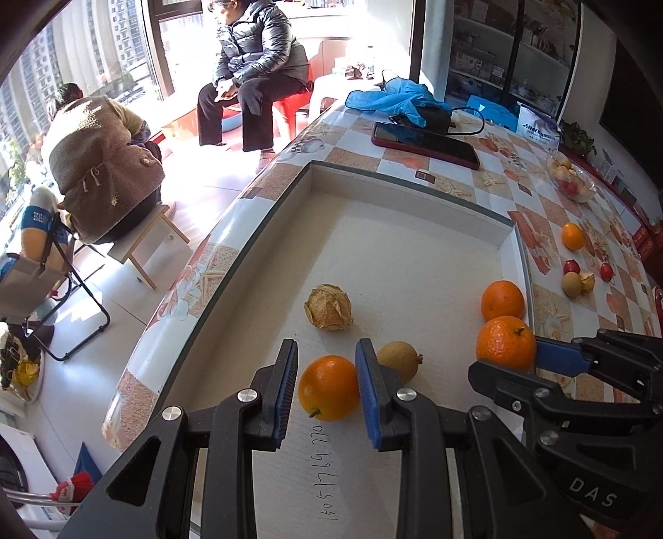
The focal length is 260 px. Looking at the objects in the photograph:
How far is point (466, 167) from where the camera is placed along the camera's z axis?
0.29 meters

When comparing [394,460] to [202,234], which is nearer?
[394,460]

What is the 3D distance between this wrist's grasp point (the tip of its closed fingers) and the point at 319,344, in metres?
0.03

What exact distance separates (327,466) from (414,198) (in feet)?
0.72

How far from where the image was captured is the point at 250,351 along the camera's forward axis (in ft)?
0.52

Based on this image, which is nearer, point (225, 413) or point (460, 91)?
point (225, 413)

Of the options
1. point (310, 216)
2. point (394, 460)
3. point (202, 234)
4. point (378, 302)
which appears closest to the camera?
point (394, 460)

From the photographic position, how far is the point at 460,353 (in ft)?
0.52

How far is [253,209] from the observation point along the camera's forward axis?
0.750 ft

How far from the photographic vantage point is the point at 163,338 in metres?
0.16

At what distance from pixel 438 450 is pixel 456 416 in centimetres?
2.1

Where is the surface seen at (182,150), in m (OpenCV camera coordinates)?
(-0.959, -0.892, 1.350)

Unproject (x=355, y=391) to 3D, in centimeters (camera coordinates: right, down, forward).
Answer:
(1.5, 5.2, 11.4)

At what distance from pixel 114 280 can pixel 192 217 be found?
0.47m

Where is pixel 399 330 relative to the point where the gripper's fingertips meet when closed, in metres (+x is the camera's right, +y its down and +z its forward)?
(0.051, -0.003, 0.037)

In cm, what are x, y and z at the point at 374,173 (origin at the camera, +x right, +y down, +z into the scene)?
(4.3, -9.7, 20.9)

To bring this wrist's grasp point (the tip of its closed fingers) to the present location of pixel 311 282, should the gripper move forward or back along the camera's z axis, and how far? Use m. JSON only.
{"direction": "forward", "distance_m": 0.057}

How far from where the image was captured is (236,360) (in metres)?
0.15

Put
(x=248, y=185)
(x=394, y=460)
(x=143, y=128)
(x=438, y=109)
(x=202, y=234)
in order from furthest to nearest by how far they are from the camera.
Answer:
(x=202, y=234)
(x=143, y=128)
(x=438, y=109)
(x=248, y=185)
(x=394, y=460)

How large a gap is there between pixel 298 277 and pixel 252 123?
1139mm

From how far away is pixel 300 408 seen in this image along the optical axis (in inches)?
5.43

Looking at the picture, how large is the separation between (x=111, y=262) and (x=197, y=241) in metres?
0.51

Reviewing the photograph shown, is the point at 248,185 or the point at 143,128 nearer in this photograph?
the point at 248,185

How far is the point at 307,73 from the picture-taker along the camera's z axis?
3.485 feet

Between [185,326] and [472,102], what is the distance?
66.34 inches

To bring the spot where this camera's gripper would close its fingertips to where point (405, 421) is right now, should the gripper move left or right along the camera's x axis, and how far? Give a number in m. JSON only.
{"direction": "right", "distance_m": 0.025}

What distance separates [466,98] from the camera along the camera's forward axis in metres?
1.21
